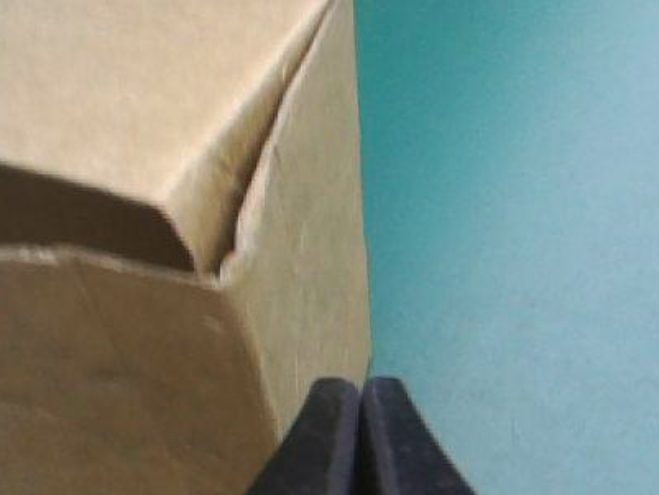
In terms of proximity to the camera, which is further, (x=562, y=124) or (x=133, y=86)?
(x=562, y=124)

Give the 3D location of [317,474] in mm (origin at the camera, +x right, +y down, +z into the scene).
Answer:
(-1, 25, 91)

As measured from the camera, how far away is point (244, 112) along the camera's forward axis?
16.7cm

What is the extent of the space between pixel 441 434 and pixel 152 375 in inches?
6.76

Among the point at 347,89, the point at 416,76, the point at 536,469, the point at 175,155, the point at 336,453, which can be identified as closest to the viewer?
the point at 336,453

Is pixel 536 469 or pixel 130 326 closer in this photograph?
pixel 130 326

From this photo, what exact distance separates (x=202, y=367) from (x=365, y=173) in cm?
22.8

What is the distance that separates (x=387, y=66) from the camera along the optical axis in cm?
41.7

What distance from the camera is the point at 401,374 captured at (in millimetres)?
330

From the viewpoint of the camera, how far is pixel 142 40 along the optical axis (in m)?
0.179

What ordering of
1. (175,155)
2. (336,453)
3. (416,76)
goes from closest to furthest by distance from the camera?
(336,453) → (175,155) → (416,76)

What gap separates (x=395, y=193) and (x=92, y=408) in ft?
0.713

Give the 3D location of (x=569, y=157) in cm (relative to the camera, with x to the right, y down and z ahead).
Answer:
(11.3, -4.3, 37.9)

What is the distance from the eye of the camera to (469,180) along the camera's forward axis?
37.7 centimetres

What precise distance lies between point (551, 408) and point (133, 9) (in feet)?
0.723

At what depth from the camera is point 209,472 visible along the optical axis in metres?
0.198

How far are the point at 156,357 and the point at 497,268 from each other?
0.214 meters

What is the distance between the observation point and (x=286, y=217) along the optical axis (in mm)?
181

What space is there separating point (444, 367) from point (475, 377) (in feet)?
0.043

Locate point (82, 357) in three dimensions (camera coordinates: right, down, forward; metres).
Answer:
(-0.051, 0.023, 0.171)

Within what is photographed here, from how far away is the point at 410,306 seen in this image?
13.62 inches

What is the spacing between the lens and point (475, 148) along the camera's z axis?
1.263 ft

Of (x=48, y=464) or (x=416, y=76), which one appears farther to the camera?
(x=416, y=76)
